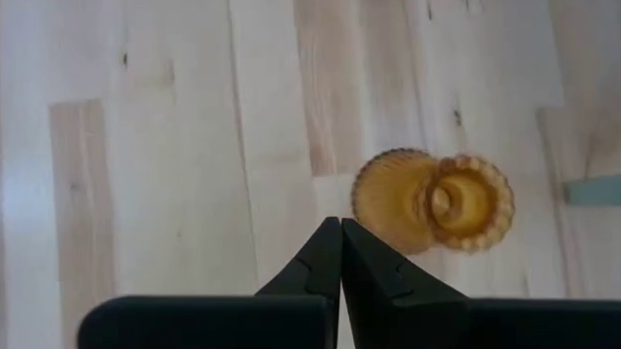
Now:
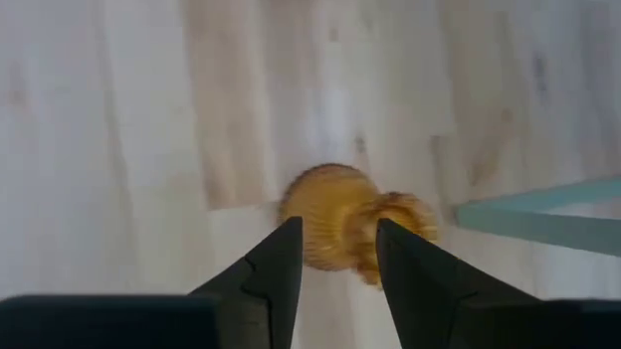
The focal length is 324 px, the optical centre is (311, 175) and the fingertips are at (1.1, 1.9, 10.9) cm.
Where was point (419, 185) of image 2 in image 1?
[522, 159]
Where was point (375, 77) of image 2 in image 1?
[473, 52]
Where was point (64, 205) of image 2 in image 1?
[196, 168]
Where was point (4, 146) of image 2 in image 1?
[155, 120]
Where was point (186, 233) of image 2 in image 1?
[292, 196]
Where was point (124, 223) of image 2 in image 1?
[242, 186]
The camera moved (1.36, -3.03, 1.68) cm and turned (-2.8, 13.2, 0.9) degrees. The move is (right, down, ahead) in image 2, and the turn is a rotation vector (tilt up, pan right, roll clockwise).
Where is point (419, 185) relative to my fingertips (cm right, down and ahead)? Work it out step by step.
In image 1: (522, 159)
Lens distortion: small
Corrected for the turn = (522, 159) rotated by (2.8, -13.2, -0.9) degrees = (428, 143)
Disparity in y = 143 - 185 = -42 px
Pixels from centre = 143 - 175 = -32 px
Depth = (focal length × move down - pixels from centre × move ahead) / disparity = (324 × (-3.03) - (-32) × 1.68) / (-42) = (-981.72 - (-53.76)) / (-42) = -927.96 / (-42) = 22.1 cm
Right of the camera = (x - centre x) × depth / focal length = (419 - 311) × 22.1 / 324 = 7.4 cm
Down from the camera = (y - centre y) × depth / focal length = (185 - 175) × 22.1 / 324 = 0.7 cm
Offset = (right, down, depth) - fingertips = (7.4, 0.7, 22.1) - (1.1, 1.9, 10.9) = (6.3, -1.2, 11.2) cm
Would closing now pinch that exact spot? no
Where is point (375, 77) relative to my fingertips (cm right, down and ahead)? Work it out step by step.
In image 1: (473, 52)
Lens distortion: small
Corrected for the turn = (473, 52) rotated by (2.8, -13.2, -0.9) degrees = (388, 43)
Disparity in y = 43 - 77 = -34 px
Pixels from centre = 43 - 175 = -132 px
Depth = (focal length × move down - pixels from centre × move ahead) / disparity = (324 × (-3.03) - (-132) × 1.68) / (-34) = (-981.72 - (-221.76)) / (-34) = -759.96 / (-34) = 22.4 cm
Right of the camera = (x - centre x) × depth / focal length = (375 - 311) × 22.4 / 324 = 4.4 cm
Down from the camera = (y - centre y) × depth / focal length = (77 - 175) × 22.4 / 324 = -6.8 cm
Offset = (right, down, depth) - fingertips = (4.4, -6.8, 22.4) - (1.1, 1.9, 10.9) = (3.3, -8.7, 11.5) cm
Would closing now pinch that exact spot? no
